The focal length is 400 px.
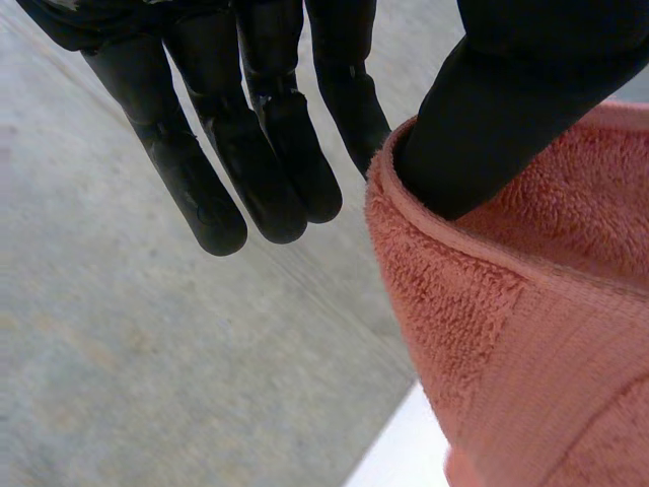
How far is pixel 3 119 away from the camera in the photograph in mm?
645

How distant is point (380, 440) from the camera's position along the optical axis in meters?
0.655

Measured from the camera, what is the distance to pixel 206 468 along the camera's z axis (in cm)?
61.2

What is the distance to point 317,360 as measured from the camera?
0.679 m

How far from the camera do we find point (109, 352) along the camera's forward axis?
61.4 centimetres

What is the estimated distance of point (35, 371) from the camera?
0.589 m

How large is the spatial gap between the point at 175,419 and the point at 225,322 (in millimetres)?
165

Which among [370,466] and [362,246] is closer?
[370,466]

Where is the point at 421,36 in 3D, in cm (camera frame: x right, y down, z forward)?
(20.8, -45.8, 85.8)

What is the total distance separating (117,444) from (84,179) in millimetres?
424

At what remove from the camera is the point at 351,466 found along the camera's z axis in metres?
0.657

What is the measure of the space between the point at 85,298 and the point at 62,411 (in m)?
0.168

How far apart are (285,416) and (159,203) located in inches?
16.27

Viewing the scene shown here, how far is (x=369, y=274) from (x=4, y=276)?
585mm

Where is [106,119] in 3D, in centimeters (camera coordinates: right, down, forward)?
(-37.8, -22.1, 68.3)

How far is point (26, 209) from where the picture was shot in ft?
2.060

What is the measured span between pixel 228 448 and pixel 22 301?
0.389 m

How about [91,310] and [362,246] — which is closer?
[91,310]

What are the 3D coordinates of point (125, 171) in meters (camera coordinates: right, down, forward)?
(-0.339, -0.127, 0.670)

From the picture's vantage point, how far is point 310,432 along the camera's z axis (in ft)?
2.145
